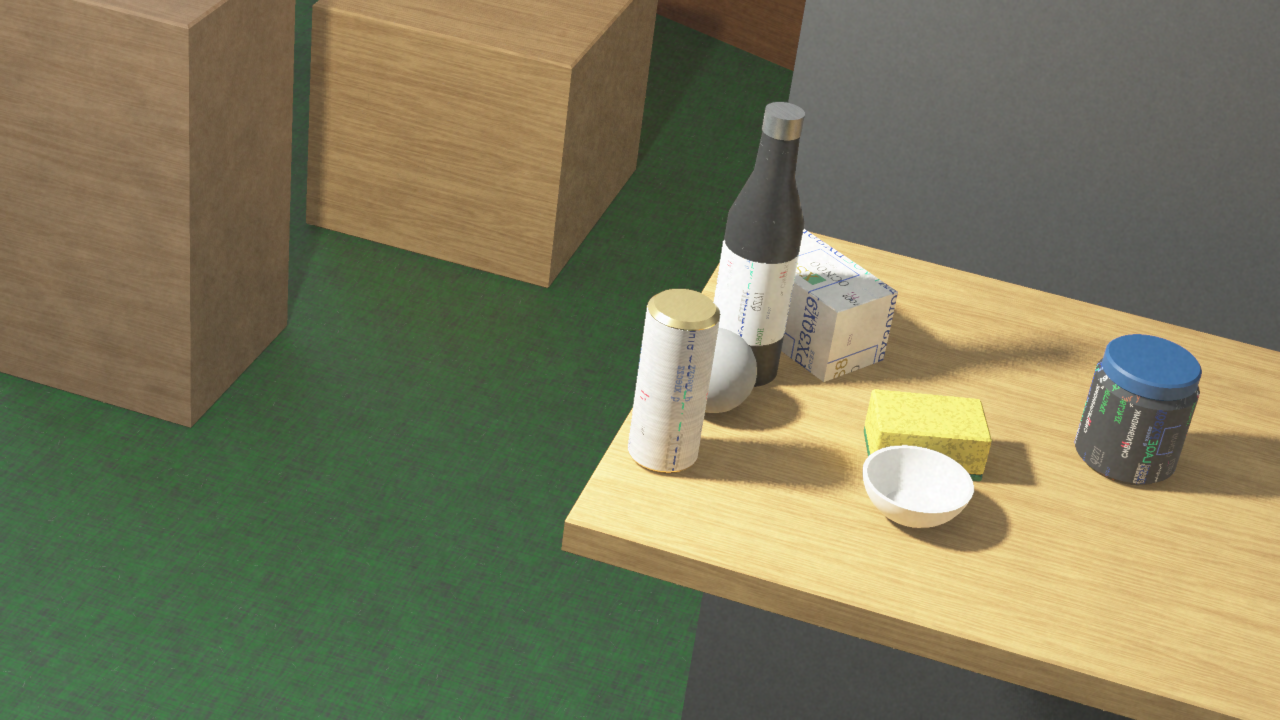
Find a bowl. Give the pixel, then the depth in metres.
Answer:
(916, 485), 1.502 metres

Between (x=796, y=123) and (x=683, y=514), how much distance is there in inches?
11.98

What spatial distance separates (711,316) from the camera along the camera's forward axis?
142.6cm

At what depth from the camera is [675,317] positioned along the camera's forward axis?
1419mm

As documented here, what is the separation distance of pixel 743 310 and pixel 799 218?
0.09 metres

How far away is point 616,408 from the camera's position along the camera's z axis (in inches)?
127.66

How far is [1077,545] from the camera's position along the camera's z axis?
147.3 centimetres

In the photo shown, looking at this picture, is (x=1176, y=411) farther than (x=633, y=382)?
No

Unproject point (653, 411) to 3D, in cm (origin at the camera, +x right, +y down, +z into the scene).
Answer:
(1.0, 3.8, 145.7)

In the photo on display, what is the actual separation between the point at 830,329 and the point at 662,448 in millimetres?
204

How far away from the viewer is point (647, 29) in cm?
373.3

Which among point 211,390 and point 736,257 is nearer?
point 736,257

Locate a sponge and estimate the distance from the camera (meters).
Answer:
(930, 426), 1.510 meters

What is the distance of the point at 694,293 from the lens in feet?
4.76

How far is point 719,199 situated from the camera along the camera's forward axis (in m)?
3.89

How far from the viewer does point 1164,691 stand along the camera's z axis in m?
1.35

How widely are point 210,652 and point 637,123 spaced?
5.176ft

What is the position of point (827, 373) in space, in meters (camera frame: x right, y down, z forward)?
(0.152, 0.011, 1.615)

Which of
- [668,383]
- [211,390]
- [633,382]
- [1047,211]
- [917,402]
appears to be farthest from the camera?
[633,382]
